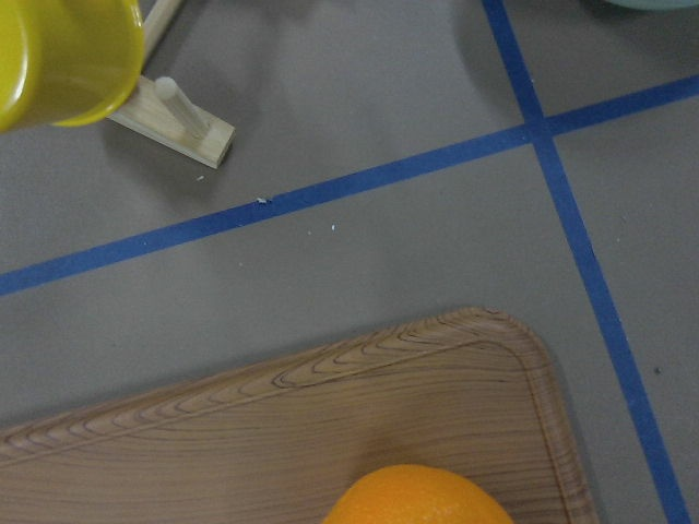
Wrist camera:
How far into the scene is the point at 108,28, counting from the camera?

around 17.5 cm

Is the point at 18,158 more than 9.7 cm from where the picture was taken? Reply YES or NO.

YES

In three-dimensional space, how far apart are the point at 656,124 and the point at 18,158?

around 30.4 cm

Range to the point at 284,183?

around 23.8 cm

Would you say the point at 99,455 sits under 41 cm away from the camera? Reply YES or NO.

YES

